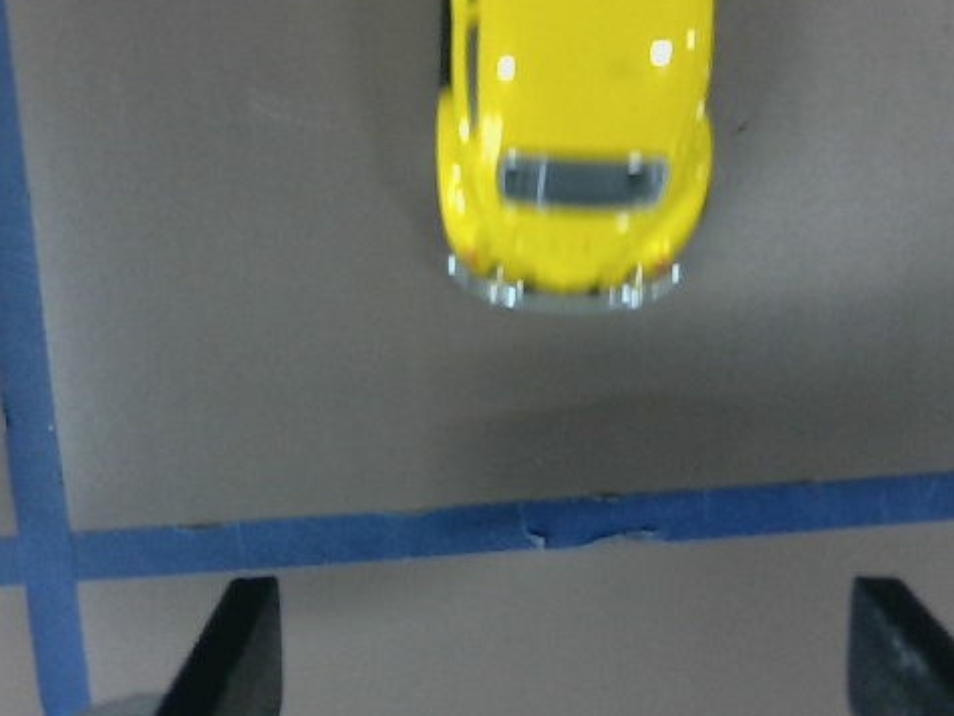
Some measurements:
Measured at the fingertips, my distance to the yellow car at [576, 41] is 94 millimetres.
